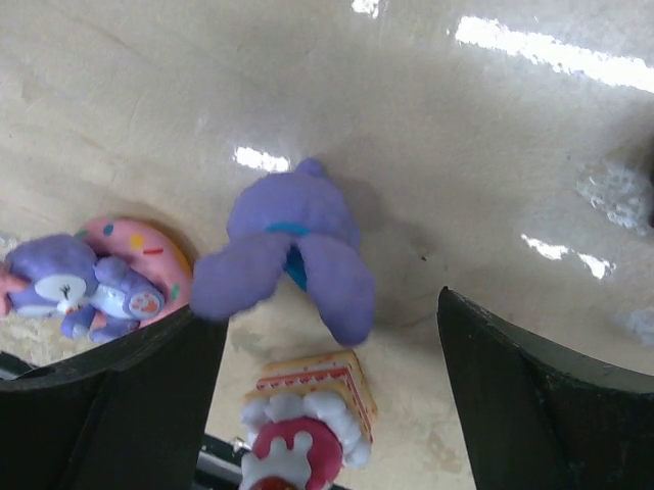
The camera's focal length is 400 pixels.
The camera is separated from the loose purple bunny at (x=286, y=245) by 9.2 cm.
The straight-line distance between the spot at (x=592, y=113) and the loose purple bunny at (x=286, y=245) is 10.6 cm.
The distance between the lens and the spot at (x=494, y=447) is 9.7 cm.
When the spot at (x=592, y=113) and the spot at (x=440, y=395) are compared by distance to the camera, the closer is the spot at (x=592, y=113).
